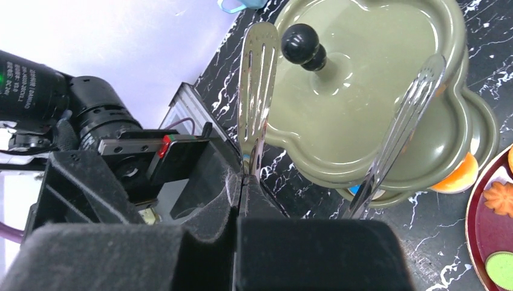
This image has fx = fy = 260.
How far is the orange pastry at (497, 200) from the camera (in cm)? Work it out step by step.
Actual size ≈ 4.3 cm
Opposite edges: (497, 181), (497, 214)
Apparent size = 214 − 181 = 33 px
Distance = focal length × actual size ÷ apparent size = 260 × 4.3 ÷ 33 = 33.9 cm
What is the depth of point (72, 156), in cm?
14.6
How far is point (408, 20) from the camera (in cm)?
21.5
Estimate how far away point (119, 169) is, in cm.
20.2
